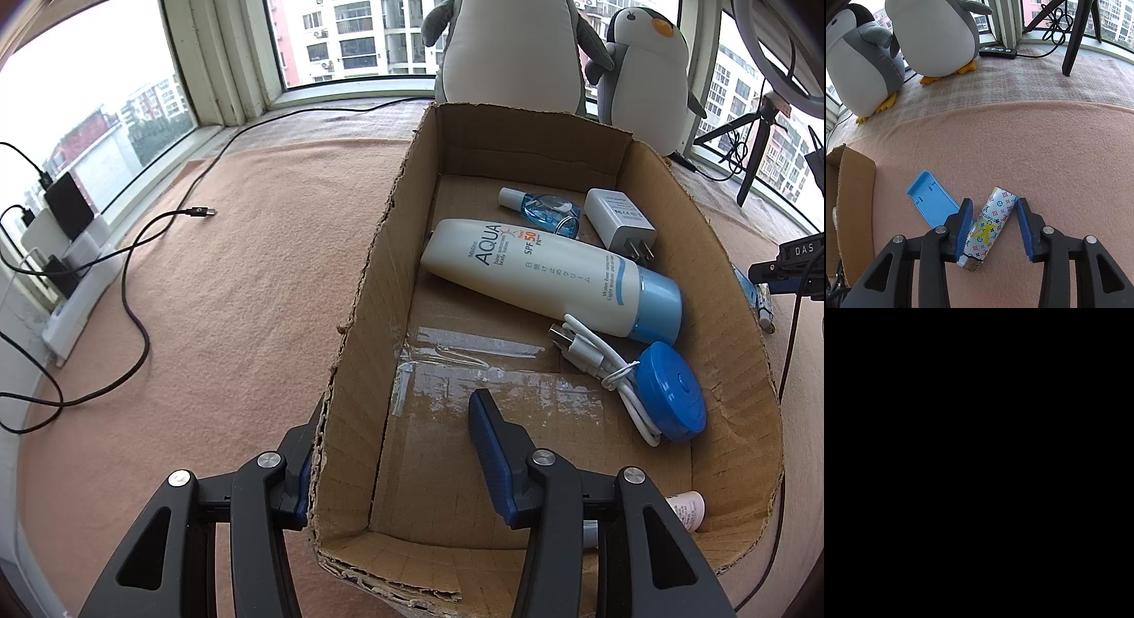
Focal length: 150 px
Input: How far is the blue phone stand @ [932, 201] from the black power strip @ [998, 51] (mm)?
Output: 250 mm
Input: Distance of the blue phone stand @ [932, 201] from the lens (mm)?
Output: 135 mm
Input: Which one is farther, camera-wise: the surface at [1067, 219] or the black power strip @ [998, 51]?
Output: the black power strip @ [998, 51]
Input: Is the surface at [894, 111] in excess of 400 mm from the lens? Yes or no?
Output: no
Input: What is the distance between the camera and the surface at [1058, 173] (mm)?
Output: 120 mm
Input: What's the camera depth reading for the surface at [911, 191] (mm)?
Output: 144 mm
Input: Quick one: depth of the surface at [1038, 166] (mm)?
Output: 127 mm
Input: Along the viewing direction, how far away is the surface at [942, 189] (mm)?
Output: 137 mm
